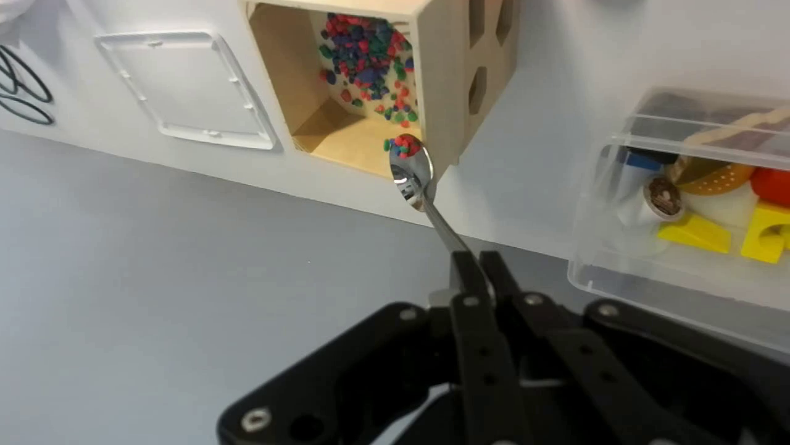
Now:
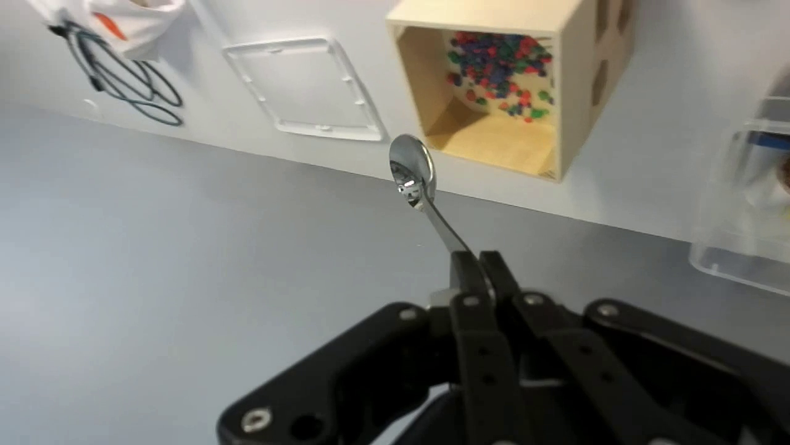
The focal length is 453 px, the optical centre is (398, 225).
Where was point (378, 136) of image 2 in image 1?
[269, 144]
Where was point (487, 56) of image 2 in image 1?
[359, 51]
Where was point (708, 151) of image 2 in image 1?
[584, 170]
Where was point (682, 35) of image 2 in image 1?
[557, 52]
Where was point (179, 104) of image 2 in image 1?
[48, 99]
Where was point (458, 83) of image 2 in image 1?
[332, 81]
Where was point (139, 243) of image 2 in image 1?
out of view
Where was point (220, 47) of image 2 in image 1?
[92, 36]
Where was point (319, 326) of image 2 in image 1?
[192, 352]
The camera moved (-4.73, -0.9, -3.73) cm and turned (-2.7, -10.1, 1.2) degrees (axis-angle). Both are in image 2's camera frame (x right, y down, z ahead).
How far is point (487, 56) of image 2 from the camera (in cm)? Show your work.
Match in image 1: (359, 51)
Lens distortion: small
With the camera's turn undone = (359, 51) rotated by (2.7, 10.1, -1.2) degrees = (435, 26)
Shift in x = 435 - 487 = -52 px
Pixels from centre = 435 - 398 = 37 px
Depth = (focal length * move right - pixels from centre * move ahead) / shift = (453 * (-4.73) - 37 * (-3.73)) / (-52) = (-2142.69 - (-138.01)) / (-52) = -2004.68 / (-52) = 38.6 cm
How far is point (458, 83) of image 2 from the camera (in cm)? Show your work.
Match in image 1: (332, 81)
Lens distortion: small
With the camera's turn undone = (332, 81) rotated by (2.7, 10.1, -1.2) degrees = (409, 59)
Shift in x = 409 - 458 = -49 px
Pixels from centre = 409 - 398 = 11 px
Depth = (focal length * move right - pixels from centre * move ahead) / shift = (453 * (-4.73) - 11 * (-3.73)) / (-49) = (-2142.69 - (-41.03)) / (-49) = -2101.66 / (-49) = 42.9 cm
